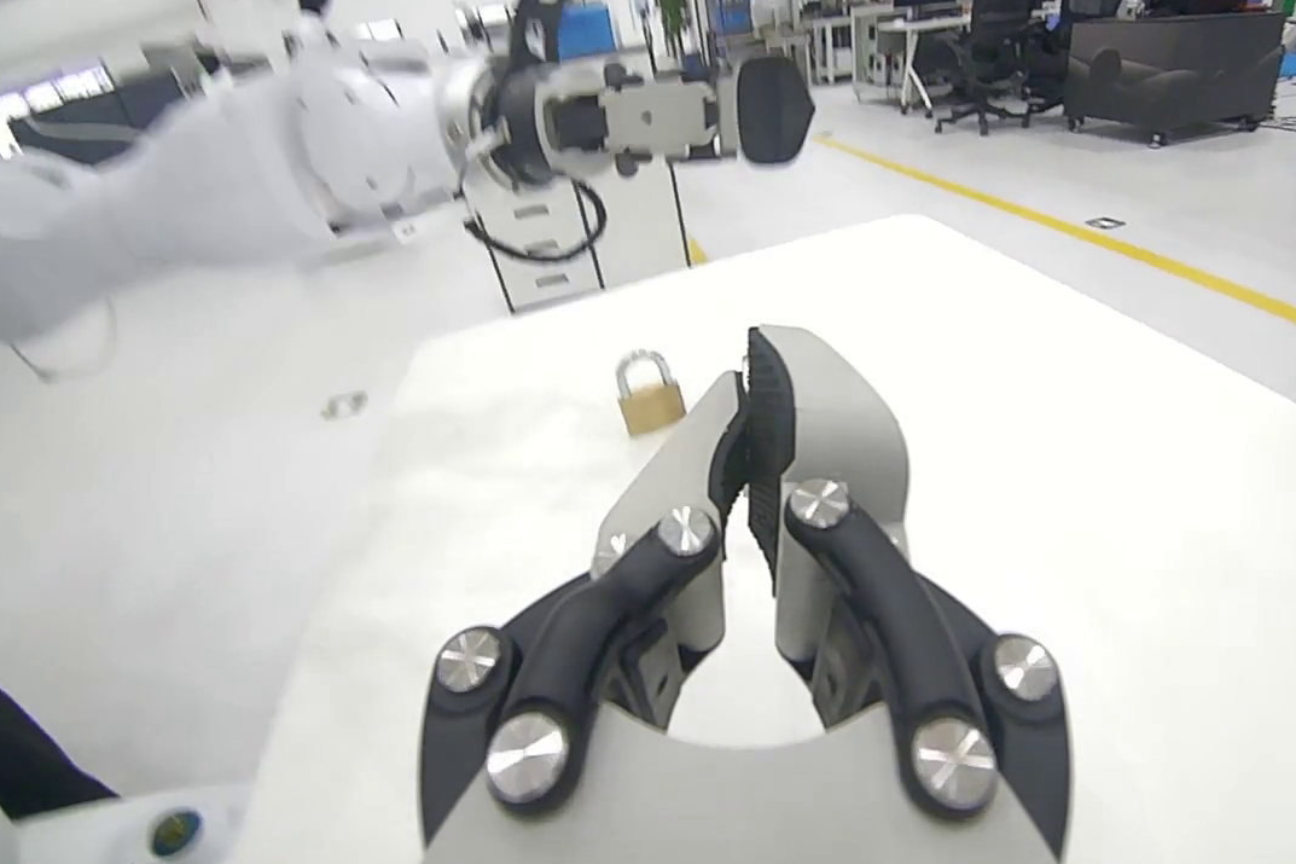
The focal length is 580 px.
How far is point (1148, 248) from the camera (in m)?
2.154
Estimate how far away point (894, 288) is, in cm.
56.5
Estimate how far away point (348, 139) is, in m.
0.312
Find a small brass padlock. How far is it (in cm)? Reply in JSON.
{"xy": [648, 393], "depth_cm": 41.4}
